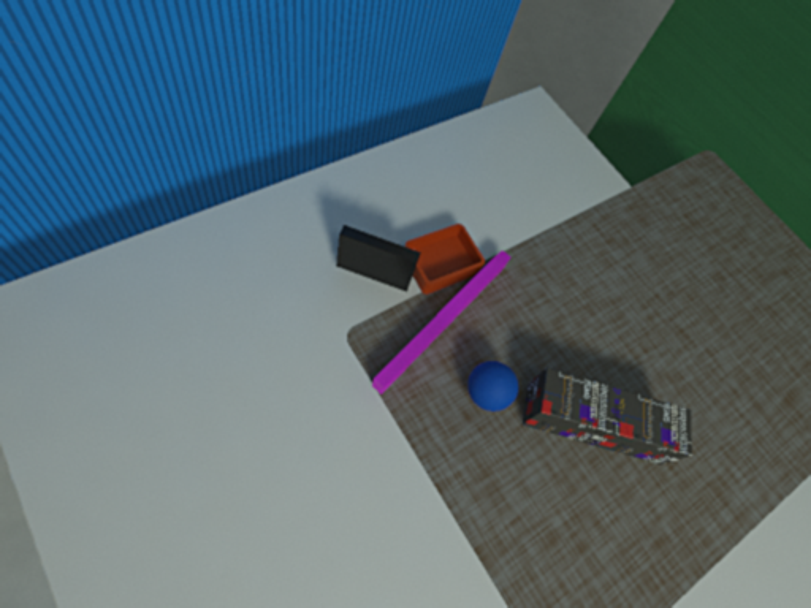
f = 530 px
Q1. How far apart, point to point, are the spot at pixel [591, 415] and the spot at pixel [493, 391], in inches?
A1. approximately 3.7 in

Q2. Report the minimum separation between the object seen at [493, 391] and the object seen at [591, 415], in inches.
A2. approximately 0.7 in

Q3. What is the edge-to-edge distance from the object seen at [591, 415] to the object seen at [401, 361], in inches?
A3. approximately 4.0 in

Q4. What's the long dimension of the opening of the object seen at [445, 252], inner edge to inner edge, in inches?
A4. approximately 2.7 in

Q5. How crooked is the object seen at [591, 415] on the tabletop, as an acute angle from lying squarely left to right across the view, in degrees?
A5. approximately 14°

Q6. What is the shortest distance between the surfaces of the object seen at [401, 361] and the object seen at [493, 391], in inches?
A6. approximately 2.0 in

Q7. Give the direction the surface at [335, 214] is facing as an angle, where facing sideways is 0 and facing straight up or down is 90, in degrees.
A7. approximately 90°

